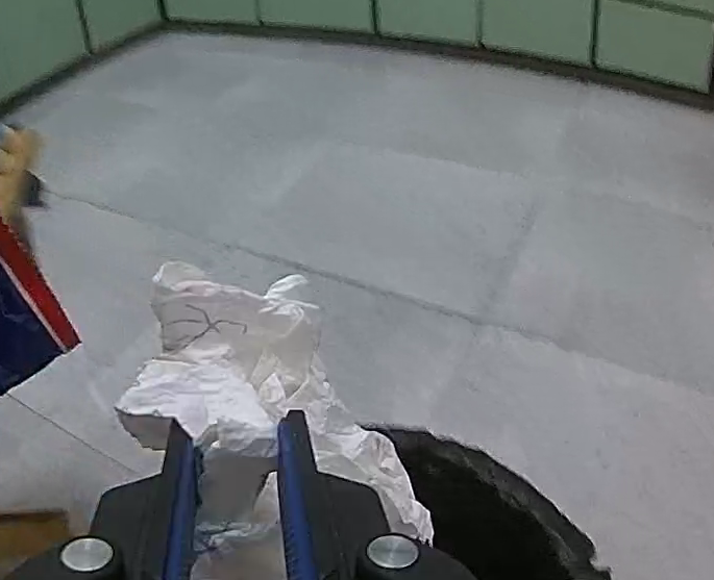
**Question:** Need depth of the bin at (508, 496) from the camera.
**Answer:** 0.43 m

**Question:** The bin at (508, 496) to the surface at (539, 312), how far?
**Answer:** 0.64 m

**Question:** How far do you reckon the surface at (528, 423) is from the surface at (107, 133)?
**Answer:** 1.33 m

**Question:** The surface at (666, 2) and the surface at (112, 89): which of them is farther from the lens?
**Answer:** The surface at (112, 89)

